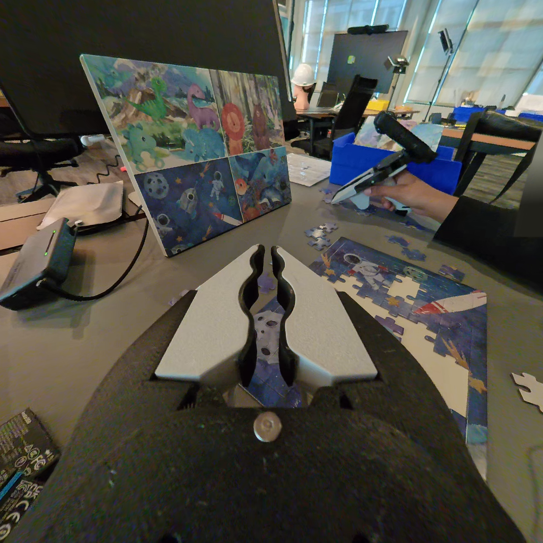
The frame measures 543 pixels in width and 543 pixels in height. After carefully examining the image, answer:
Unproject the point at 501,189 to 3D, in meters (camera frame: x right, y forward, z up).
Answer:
(2.929, 2.904, 1.051)

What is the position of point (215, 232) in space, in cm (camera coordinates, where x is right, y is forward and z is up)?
(-9.1, 37.1, 6.4)

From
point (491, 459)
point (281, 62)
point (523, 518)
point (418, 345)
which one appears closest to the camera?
point (523, 518)

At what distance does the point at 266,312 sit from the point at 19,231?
0.403 meters

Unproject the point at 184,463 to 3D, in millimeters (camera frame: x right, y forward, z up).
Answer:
(-17, 45, -38)

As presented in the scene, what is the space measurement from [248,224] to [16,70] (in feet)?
0.988

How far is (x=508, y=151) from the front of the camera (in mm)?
1246

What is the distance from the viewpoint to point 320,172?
69.7cm

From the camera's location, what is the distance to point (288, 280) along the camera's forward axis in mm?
103

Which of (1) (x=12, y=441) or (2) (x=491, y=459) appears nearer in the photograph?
(1) (x=12, y=441)

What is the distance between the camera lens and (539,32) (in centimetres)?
413.1

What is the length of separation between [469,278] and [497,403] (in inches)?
7.74

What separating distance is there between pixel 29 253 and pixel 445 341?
0.480 meters

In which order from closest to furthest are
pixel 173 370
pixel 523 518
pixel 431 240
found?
pixel 173 370
pixel 523 518
pixel 431 240

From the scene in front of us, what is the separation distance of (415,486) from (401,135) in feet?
1.641

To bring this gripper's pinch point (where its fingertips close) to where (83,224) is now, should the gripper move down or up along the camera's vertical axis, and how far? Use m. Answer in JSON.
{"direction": "up", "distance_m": 0.058}

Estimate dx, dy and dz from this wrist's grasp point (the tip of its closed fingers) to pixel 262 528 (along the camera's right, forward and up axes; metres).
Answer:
(-0.002, -0.115, -0.057)

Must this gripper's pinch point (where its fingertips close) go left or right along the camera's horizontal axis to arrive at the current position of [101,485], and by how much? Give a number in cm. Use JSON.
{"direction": "left", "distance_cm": 3.1}

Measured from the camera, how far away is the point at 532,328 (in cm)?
26.8

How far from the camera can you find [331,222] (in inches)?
17.59

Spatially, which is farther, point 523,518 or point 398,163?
point 398,163

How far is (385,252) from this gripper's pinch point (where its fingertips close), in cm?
29.2

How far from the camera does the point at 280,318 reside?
0.831ft

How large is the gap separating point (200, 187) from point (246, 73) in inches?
9.32

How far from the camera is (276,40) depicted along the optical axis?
0.443m

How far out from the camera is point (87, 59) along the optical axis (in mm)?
223

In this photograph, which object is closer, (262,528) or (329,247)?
(262,528)
